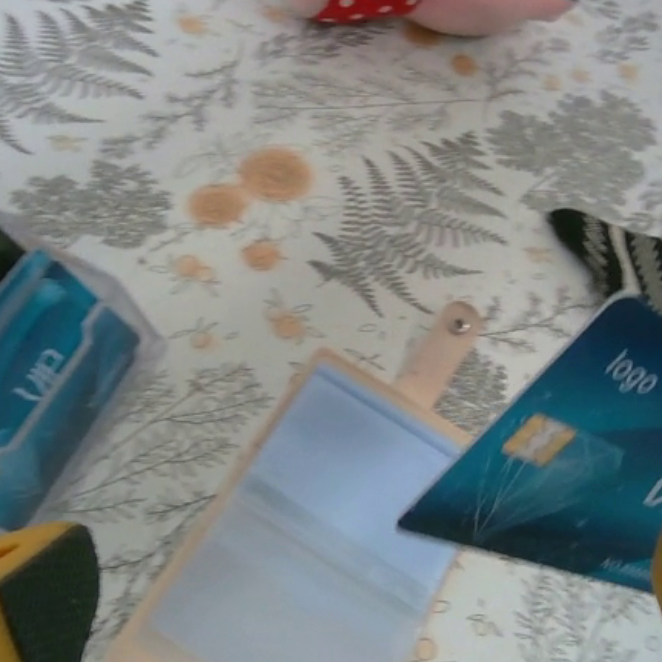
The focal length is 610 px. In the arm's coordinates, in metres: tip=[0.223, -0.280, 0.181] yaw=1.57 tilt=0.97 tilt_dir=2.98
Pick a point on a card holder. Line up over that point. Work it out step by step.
Card holder: pixel (283, 562)
Going straight down, the gripper lands at: (283, 617)
Gap right in the picture ~ -0.001 m
Gap up in the picture ~ 0.021 m
Picture right, in the arm's axes = (cos(yaw), sin(yaw)) = (cos(1.57), sin(1.57)) = (0.001, 1.000)
Picture up, in the arm's axes = (-sin(yaw), cos(yaw)) = (-1.000, 0.001)
Move = gap right * picture right + gap up * picture up = -0.001 * (0.001, 1.000) + 0.021 * (-1.000, 0.001) = (-0.021, -0.001) m
New position = tip + move = (0.223, -0.280) + (-0.021, -0.001) = (0.202, -0.281) m
Distance to move = sqrt((-0.021)**2 + (-0.001)**2) = 0.021 m
Lined up already (within 0.02 m)? 0.021 >= 0.02, so no
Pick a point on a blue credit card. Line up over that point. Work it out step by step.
Blue credit card: pixel (596, 470)
Going straight down, the gripper lands at: (283, 617)
Gap right in the picture ~ 0.041 m
Gap up in the picture ~ 0.014 m
Picture right, in the arm's axes = (cos(yaw), sin(yaw)) = (cos(1.57), sin(1.57)) = (0.001, 1.000)
Picture up, in the arm's axes = (-sin(yaw), cos(yaw)) = (-1.000, 0.001)
Move = gap right * picture right + gap up * picture up = 0.041 * (0.001, 1.000) + 0.014 * (-1.000, 0.001) = (-0.014, 0.041) m
New position = tip + move = (0.223, -0.280) + (-0.014, 0.041) = (0.209, -0.239) m
Distance to move = sqrt((-0.014)**2 + 0.041**2) = 0.043 m
Lined up already (within 0.02 m)? 0.043 >= 0.02, so no
